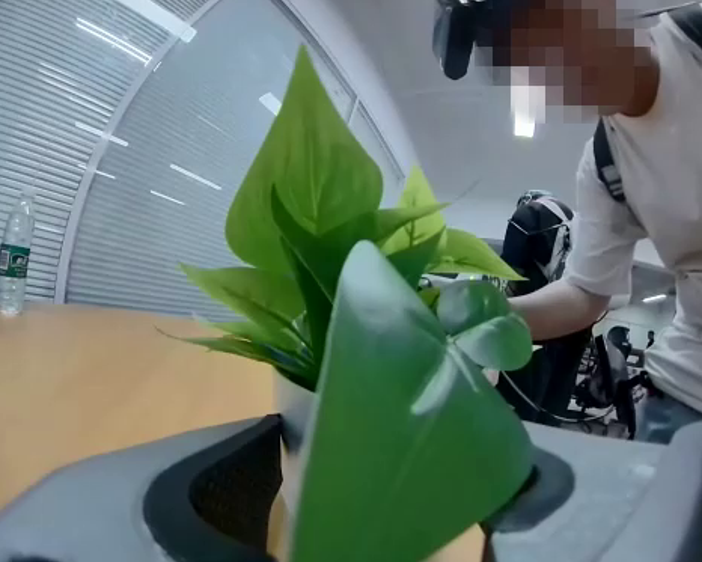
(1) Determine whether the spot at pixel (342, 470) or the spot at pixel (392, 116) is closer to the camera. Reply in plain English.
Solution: The spot at pixel (342, 470) is the nearer one.
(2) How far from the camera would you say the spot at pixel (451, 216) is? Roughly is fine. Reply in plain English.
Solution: I'd estimate 3.2 metres.
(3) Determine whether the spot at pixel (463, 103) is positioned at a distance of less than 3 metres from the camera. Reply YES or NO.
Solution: YES
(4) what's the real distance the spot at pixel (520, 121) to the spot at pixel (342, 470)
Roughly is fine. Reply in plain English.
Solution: Approximately 2.9 metres.
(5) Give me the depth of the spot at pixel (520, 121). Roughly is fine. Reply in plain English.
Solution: Estimated at 1.7 metres.
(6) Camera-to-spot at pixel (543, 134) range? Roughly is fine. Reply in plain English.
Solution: That's 1.7 metres.
